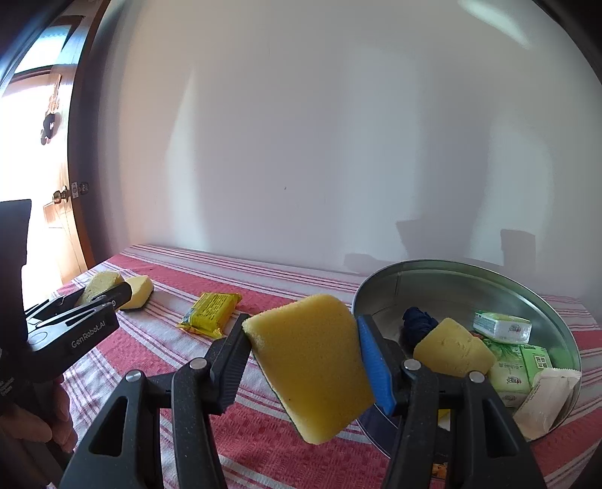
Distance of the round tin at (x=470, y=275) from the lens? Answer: 25.4 cm
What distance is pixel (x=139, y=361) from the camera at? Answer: 18.7 cm
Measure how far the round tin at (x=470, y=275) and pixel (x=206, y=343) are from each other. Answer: 34.1 cm
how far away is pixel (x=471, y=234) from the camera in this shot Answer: 29.6 cm
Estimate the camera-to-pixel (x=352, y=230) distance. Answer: 36.2 cm
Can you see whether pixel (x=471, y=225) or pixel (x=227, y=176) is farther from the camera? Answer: pixel (x=227, y=176)
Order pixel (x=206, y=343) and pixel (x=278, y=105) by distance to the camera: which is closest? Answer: pixel (x=206, y=343)
